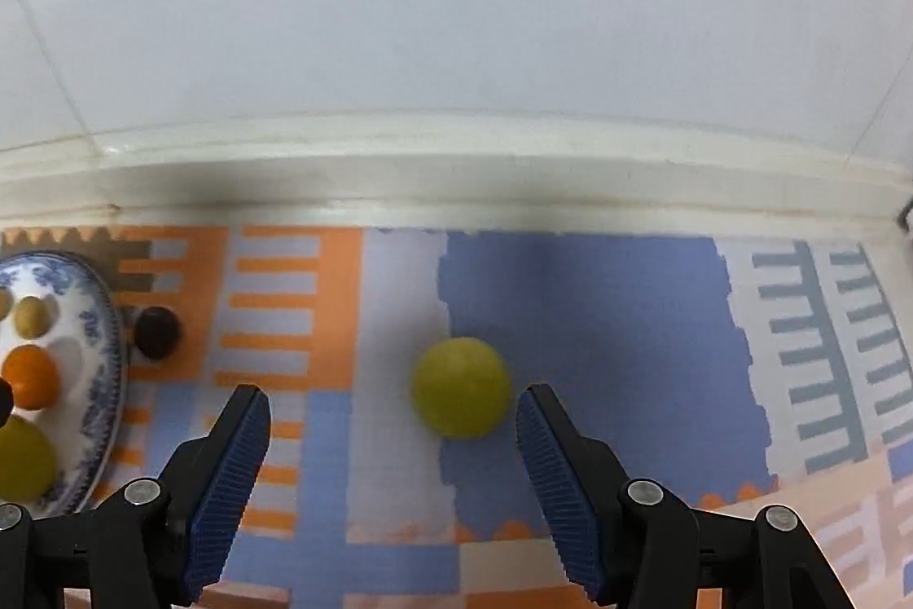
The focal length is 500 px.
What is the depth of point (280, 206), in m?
0.323
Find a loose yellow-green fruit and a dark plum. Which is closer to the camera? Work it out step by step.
Loose yellow-green fruit: at (462, 386), depth ≈ 21.1 cm
Dark plum: at (158, 331), depth ≈ 25.4 cm
Depths: 21.1 < 25.4
Closer to the camera: loose yellow-green fruit
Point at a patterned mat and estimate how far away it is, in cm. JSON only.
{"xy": [385, 552], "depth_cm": 20.4}
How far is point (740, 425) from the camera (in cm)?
22.4
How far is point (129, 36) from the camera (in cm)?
23.4
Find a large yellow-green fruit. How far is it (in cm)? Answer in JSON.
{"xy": [16, 459], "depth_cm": 18.6}
